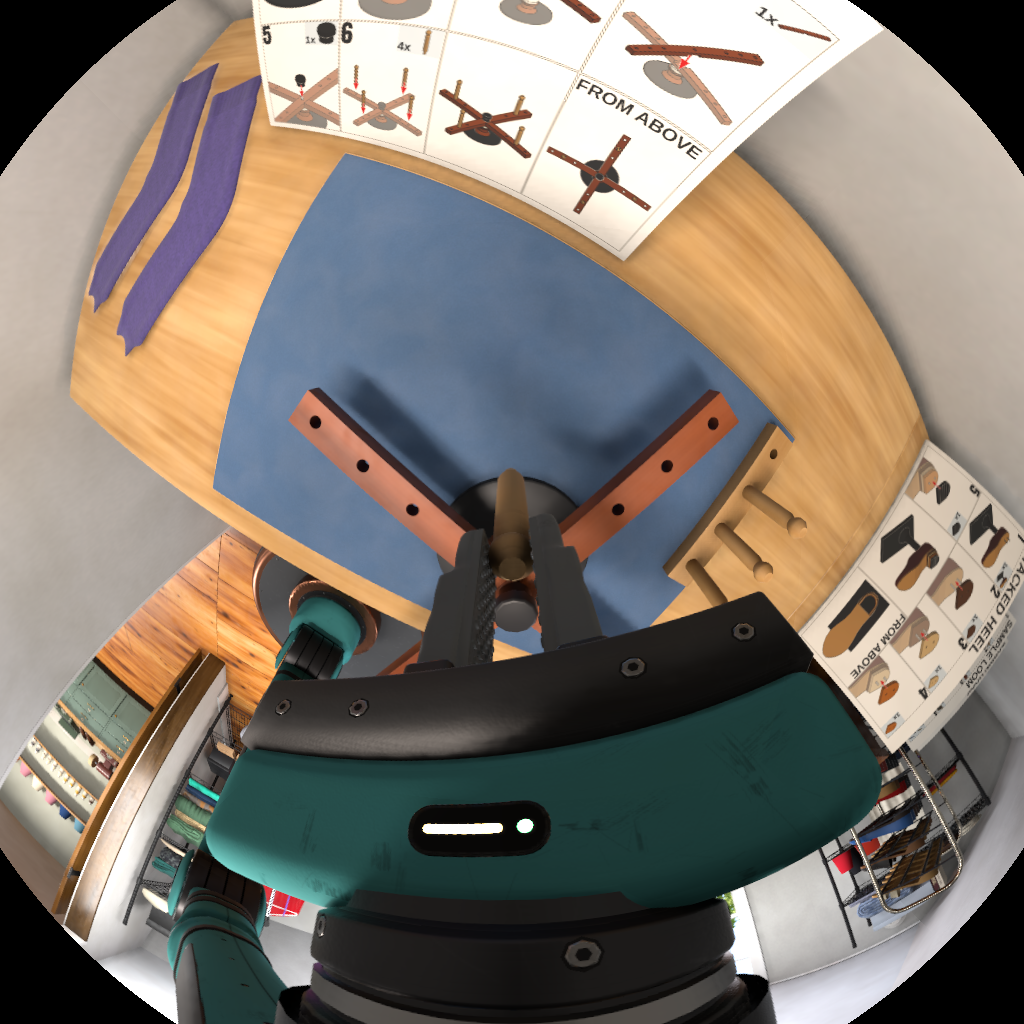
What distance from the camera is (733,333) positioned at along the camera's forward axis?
0.962 feet

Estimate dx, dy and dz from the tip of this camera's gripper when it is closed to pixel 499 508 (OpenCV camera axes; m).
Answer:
(-0.006, -0.014, 0.019)

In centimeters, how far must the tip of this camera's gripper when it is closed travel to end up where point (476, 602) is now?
4.9

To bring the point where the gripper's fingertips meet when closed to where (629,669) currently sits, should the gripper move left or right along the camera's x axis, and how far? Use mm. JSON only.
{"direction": "right", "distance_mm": 19}

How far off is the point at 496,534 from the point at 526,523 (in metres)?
0.014

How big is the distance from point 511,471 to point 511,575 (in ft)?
0.300

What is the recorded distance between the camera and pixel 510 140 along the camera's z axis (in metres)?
0.182

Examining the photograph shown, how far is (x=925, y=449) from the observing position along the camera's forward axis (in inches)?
12.72

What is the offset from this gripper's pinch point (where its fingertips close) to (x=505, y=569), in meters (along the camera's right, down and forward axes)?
(-0.002, 0.008, -0.017)

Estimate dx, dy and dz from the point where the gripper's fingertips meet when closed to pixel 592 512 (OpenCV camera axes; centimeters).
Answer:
(6.1, -1.2, 12.1)

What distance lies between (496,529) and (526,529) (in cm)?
1.3

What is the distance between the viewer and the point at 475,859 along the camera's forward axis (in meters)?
0.031

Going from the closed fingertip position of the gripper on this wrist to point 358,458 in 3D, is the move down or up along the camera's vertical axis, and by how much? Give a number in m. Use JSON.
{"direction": "up", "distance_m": 0.052}

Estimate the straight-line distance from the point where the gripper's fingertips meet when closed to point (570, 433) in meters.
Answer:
0.200

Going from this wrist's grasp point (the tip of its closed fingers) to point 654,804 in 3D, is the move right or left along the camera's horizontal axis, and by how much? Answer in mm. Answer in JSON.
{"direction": "right", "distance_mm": 17}

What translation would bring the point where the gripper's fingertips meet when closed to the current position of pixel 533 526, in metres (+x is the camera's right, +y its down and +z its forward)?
(0.008, -0.007, -0.014)

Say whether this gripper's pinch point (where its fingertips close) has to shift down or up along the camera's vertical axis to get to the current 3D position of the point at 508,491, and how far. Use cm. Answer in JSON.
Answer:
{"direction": "up", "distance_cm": 2.3}

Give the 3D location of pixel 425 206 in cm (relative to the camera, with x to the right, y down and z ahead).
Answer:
(-7.5, -26.5, 23.7)

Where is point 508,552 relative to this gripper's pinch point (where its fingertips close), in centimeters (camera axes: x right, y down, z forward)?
(-0.1, 0.2, -1.8)

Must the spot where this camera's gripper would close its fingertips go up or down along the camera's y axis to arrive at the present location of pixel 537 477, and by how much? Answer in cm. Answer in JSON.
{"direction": "up", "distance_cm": 4.5}
